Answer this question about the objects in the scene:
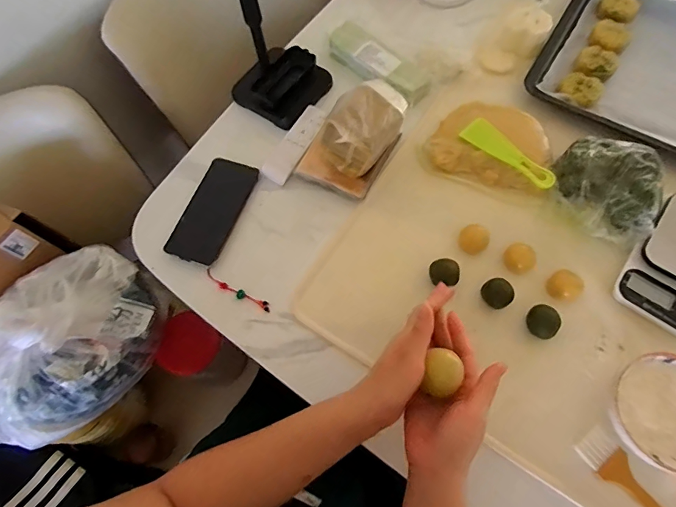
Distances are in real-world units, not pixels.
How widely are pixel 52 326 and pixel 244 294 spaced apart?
0.746ft

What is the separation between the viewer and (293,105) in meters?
0.636

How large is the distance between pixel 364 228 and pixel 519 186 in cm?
22.5

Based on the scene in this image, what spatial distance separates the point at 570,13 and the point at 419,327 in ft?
2.002

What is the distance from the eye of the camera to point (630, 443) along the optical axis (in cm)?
41.0

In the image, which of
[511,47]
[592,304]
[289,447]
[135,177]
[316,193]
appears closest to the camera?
[289,447]

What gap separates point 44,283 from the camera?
561 mm

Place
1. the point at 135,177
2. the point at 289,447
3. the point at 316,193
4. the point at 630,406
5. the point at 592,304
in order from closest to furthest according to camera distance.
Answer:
the point at 289,447, the point at 630,406, the point at 592,304, the point at 316,193, the point at 135,177

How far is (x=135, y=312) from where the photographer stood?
1.898 feet

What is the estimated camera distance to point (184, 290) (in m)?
0.552

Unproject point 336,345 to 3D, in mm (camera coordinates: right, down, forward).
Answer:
(-1, 115, 523)

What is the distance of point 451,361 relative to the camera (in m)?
0.400

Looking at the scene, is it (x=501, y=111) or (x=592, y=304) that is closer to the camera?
(x=592, y=304)

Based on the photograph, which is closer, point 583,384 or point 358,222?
point 583,384

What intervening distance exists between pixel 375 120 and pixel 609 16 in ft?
1.579

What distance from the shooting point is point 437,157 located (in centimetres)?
59.1

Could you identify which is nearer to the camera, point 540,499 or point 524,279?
point 540,499

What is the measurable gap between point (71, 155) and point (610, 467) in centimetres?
83.5

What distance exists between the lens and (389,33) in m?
0.733

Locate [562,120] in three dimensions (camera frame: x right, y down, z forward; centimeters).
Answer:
(34.6, -20.4, 63.9)

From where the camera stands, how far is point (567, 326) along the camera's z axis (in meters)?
0.510

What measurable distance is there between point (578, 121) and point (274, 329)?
548 millimetres

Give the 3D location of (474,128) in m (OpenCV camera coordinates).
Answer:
(0.192, -0.175, 0.586)
